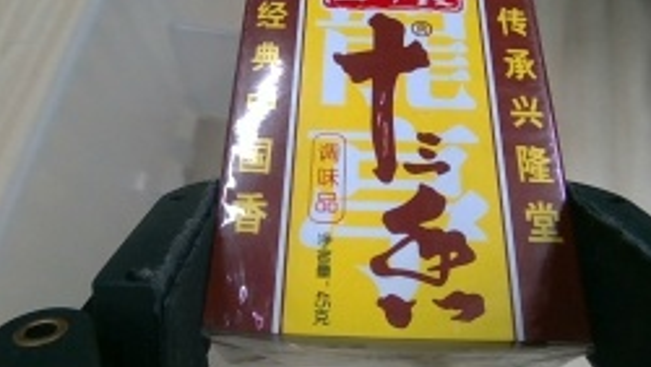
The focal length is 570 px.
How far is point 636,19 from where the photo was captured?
0.291m

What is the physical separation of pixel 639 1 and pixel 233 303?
11.92 inches

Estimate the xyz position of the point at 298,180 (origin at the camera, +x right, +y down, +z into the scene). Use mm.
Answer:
(-4, 0, 92)

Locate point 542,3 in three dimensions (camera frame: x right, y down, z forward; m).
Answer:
(0.115, -0.095, 0.295)

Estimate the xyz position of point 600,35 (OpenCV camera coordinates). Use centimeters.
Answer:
(14.1, -7.6, 28.6)

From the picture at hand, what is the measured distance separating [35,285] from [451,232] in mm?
119

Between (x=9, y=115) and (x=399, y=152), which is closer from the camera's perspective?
(x=399, y=152)

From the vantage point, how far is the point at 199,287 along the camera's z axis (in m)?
0.081

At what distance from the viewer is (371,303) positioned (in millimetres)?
82

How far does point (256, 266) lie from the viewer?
8.5 centimetres

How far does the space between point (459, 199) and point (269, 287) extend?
0.033 metres

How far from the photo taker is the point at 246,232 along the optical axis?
0.289 ft

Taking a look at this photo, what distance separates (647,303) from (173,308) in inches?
2.34

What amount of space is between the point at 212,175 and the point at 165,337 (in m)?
0.178

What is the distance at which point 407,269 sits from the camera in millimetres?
84

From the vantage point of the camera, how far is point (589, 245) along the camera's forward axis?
8.3 cm

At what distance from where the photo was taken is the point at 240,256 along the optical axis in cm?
8.6

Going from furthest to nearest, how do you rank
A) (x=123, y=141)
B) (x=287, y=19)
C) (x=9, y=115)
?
(x=9, y=115) > (x=123, y=141) > (x=287, y=19)

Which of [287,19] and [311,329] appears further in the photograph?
[287,19]

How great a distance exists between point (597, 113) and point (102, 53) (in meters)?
0.218

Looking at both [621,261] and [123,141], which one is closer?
[621,261]

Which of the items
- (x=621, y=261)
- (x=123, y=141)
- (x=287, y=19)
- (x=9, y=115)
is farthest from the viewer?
(x=9, y=115)

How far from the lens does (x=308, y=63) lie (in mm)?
102
